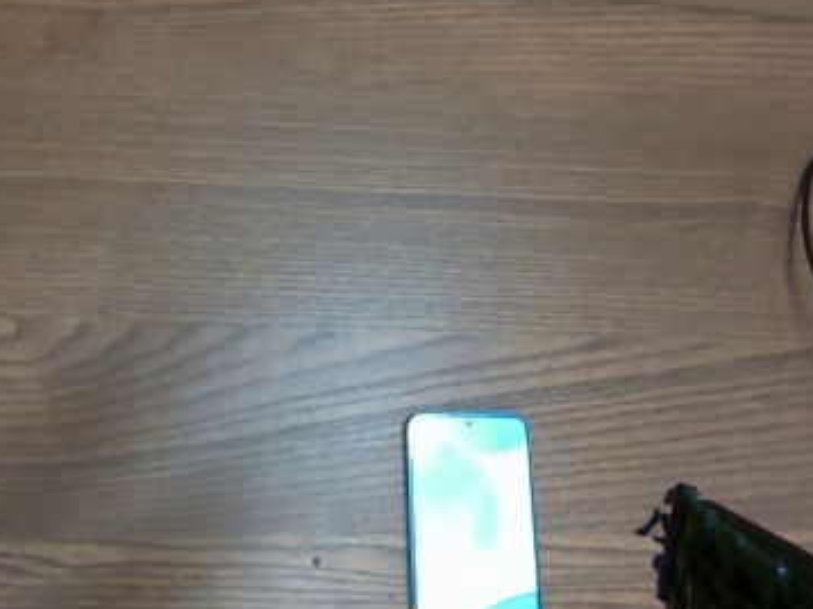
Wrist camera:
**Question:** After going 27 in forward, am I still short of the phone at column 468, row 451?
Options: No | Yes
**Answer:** No

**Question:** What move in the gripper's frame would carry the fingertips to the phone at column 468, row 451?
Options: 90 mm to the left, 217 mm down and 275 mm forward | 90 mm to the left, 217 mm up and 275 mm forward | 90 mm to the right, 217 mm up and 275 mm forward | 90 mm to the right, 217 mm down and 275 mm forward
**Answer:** 90 mm to the right, 217 mm down and 275 mm forward

